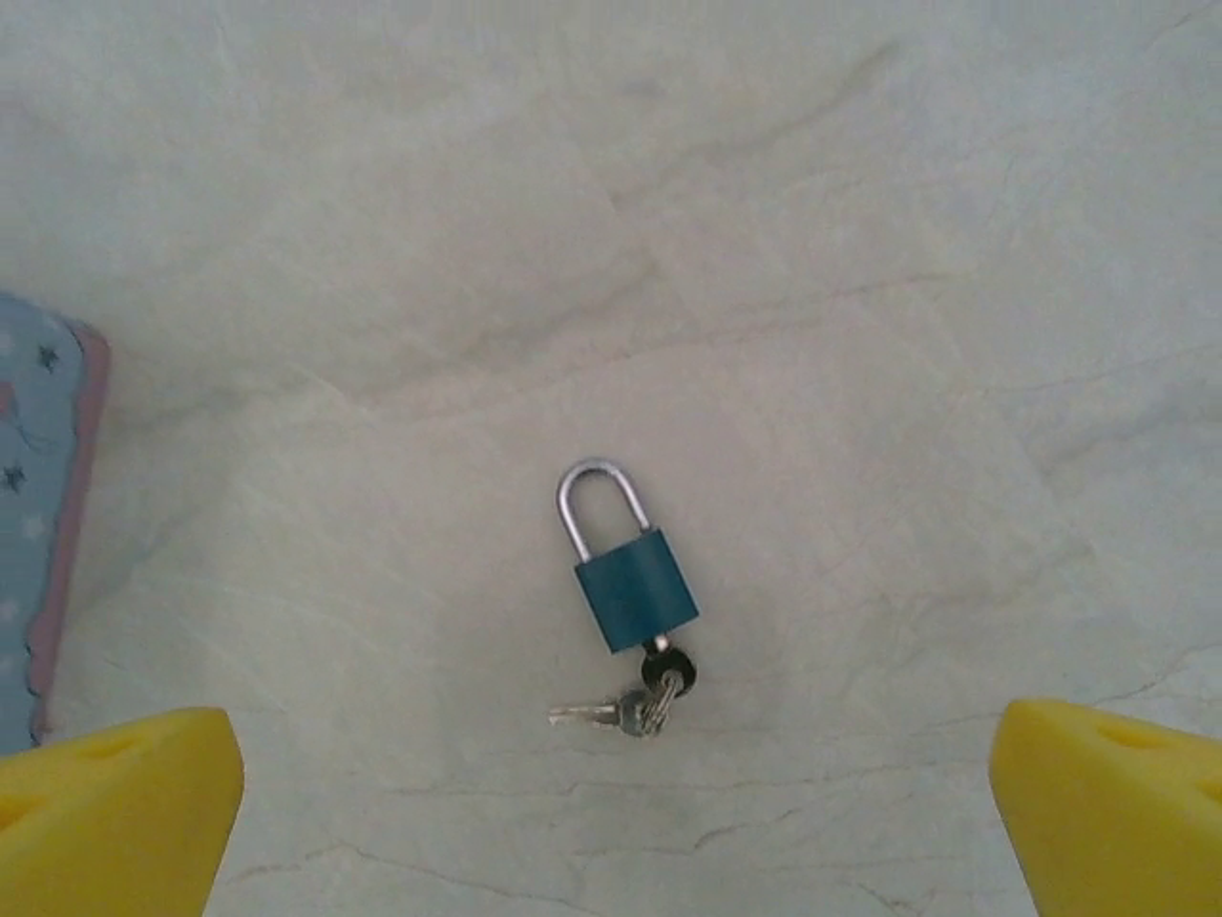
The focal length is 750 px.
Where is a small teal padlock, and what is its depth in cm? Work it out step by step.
Pixel: (634, 587)
Endpoints: (578, 465), (663, 649)
Apparent size = sqrt((663 - 578)**2 + (649 - 465)**2) = 203 px
Actual size ~ 5.3 cm
Depth = focal length * actual size / apparent size = 750 * 5.3 / 203 = 19.6 cm
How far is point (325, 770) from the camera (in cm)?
19.3
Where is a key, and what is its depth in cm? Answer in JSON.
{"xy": [621, 715], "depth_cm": 19.4}
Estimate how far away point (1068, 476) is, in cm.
20.1
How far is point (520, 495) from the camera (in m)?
0.201
